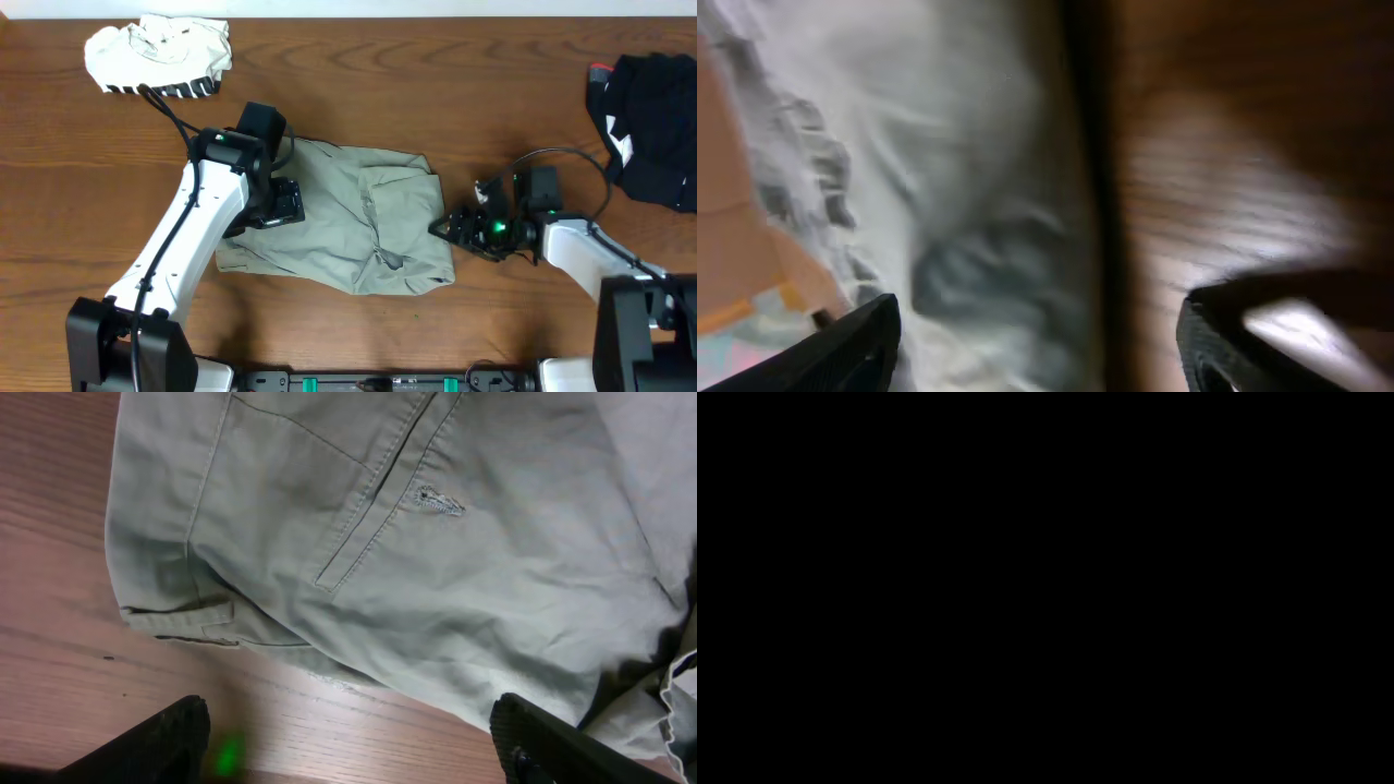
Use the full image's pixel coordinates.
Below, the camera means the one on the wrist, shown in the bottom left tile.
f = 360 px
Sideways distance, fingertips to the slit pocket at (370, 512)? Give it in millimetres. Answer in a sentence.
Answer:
Centering the tool tip on the slit pocket at (370, 512) calls for a sideways translation of 11mm to the right.
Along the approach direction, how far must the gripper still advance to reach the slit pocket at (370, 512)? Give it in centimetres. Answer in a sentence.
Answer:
To be level with the slit pocket at (370, 512), the gripper must still advance 11.0cm.
